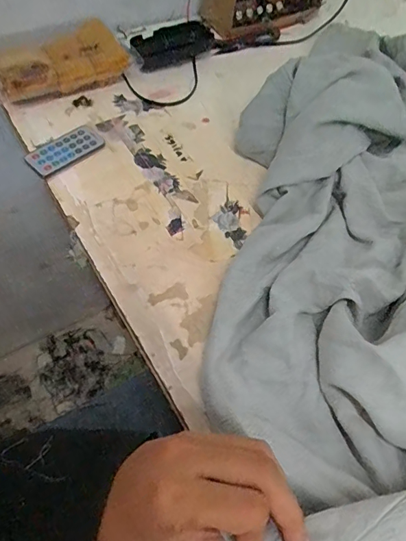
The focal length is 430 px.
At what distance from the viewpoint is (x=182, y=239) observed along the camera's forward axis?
0.42 metres

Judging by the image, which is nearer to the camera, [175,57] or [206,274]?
[206,274]

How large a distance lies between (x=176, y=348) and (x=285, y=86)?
0.954 feet

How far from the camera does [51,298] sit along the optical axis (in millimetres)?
1032

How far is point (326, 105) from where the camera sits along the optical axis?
41.7 centimetres

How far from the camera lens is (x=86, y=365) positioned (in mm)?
1080

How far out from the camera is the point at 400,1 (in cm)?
69.3

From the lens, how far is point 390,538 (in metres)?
0.24

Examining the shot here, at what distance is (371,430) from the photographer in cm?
31.6

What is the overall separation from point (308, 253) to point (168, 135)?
21.8 cm

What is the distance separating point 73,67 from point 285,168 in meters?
0.28

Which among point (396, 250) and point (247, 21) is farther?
point (247, 21)

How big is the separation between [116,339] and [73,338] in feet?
0.39

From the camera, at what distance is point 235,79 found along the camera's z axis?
55.2cm

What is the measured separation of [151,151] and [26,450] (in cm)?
35.8

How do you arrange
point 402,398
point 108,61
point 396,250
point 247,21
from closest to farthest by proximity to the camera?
1. point 402,398
2. point 396,250
3. point 108,61
4. point 247,21

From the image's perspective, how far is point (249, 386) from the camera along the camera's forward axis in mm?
340

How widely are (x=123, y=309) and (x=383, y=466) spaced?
239mm

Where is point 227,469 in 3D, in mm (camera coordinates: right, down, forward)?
(12, 101, 215)

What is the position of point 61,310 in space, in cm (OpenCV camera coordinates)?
(-36.3, 10.3, 109.1)

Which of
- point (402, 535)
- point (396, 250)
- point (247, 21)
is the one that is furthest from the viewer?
point (247, 21)

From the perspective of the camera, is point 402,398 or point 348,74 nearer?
point 402,398

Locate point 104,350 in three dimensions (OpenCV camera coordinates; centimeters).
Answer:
(-25.4, 20.8, 109.8)
